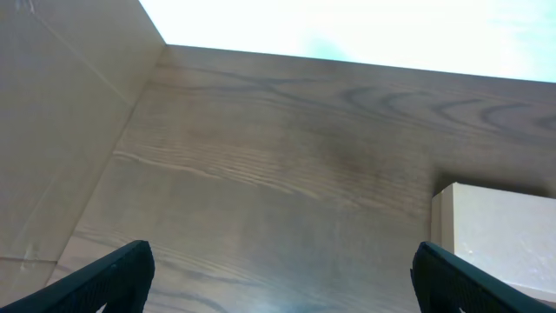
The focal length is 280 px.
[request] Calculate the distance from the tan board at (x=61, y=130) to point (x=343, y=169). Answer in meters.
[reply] Straight line: 0.56 m.
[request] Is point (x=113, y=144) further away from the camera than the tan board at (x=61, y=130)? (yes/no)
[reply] yes
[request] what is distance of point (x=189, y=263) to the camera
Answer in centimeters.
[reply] About 55 cm.
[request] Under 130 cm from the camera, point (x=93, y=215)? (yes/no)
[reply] yes
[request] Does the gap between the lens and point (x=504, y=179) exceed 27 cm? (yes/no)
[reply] yes
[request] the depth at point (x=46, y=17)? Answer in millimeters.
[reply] About 476 mm.
